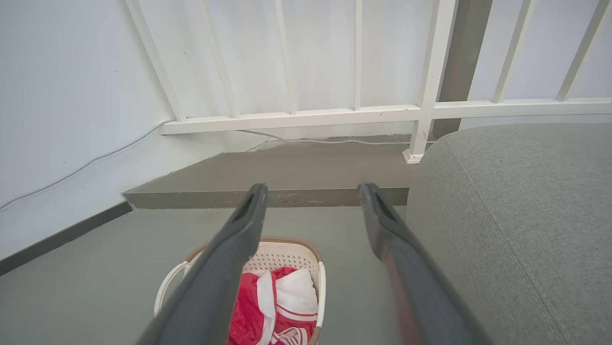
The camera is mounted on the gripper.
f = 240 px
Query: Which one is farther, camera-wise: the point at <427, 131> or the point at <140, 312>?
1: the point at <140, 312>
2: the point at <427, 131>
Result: 2
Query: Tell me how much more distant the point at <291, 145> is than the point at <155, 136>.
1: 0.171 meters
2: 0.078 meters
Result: 1
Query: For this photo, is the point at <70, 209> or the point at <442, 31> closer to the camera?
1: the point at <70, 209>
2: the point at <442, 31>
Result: 2
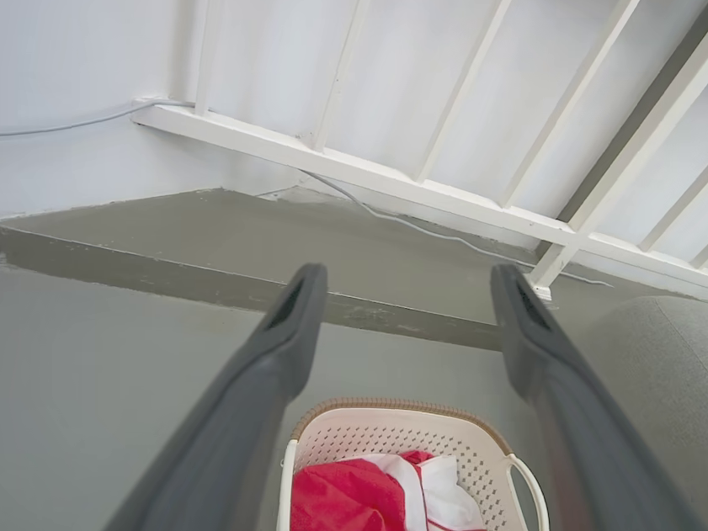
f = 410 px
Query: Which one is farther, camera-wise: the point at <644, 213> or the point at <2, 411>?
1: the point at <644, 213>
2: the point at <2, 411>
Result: 1
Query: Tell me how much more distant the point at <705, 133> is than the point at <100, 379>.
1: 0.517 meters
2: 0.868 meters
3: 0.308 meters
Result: 3
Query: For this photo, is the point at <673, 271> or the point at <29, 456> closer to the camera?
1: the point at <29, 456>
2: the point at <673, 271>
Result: 1
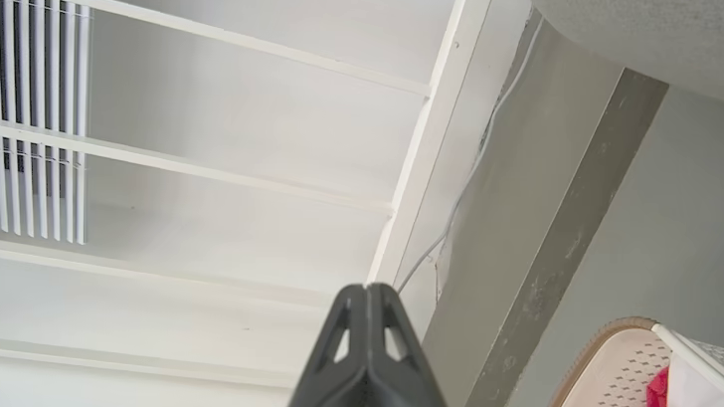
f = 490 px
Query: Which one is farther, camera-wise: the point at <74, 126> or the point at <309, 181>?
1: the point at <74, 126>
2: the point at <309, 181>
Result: 2
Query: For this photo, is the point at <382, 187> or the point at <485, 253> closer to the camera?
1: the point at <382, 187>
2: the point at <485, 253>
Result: 2
